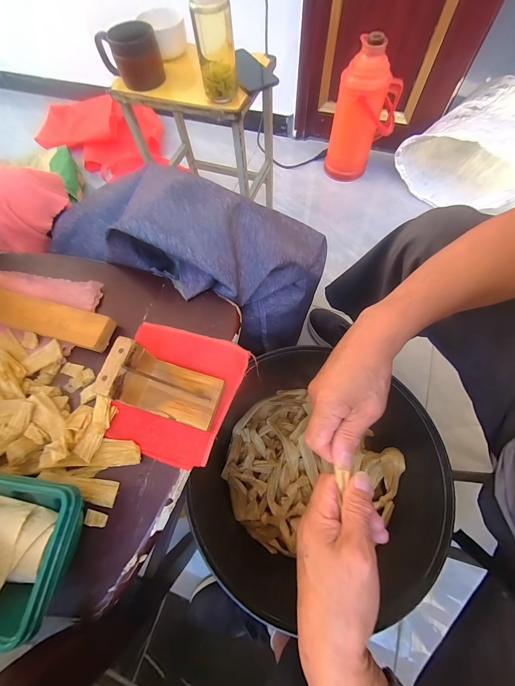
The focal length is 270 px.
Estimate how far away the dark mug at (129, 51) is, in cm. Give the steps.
Edge pixels: (122, 22), (145, 91)
Actual size across the line of sight ≈ 15.4 cm
Size in pixels = √((145 − 122)² + (91 − 22)²) = 73 px
Depth = focal length × actual size / size in pixels = 270 × 15.4 / 73 = 57.0 cm
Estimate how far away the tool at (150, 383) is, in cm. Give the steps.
Edge pixels: (103, 364), (218, 405)
Actual size across the line of sight ≈ 13.2 cm
Size in pixels = √((218 − 103)² + (405 − 364)²) = 122 px
Depth = focal length × actual size / size in pixels = 270 × 13.2 / 122 = 29.2 cm
